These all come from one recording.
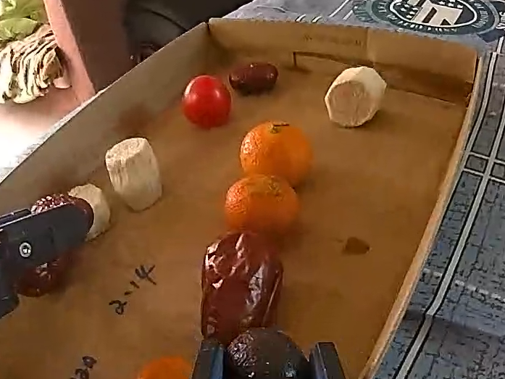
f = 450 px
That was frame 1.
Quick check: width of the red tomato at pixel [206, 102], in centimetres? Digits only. 3.0
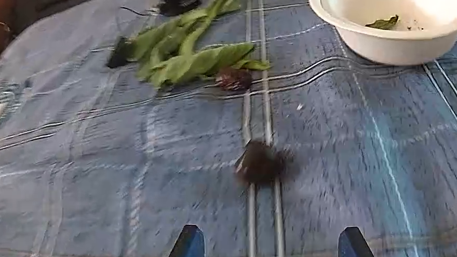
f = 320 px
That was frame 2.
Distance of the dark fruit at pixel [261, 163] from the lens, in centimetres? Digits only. 18.1
